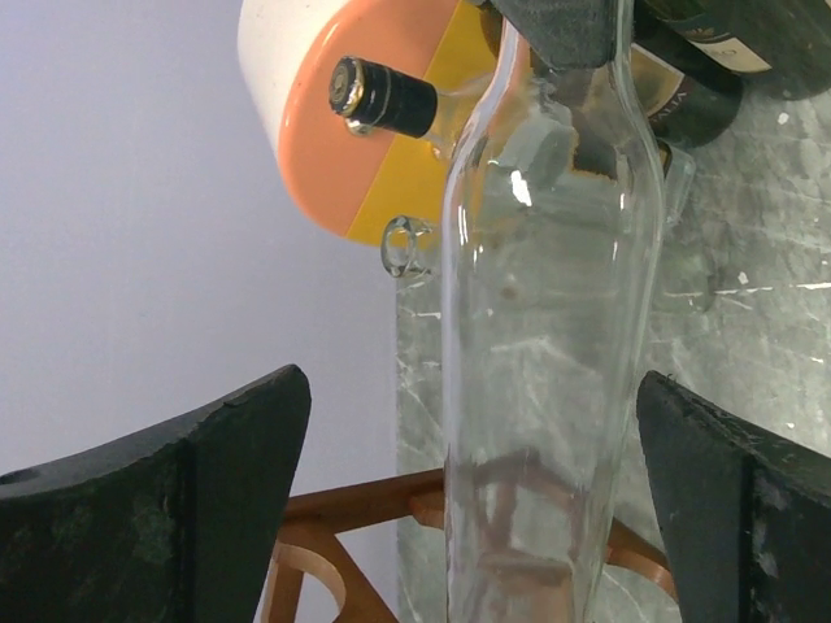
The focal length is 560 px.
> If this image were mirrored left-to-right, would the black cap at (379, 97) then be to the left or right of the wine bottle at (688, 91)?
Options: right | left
right
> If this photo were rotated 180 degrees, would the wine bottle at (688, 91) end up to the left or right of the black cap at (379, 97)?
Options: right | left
left
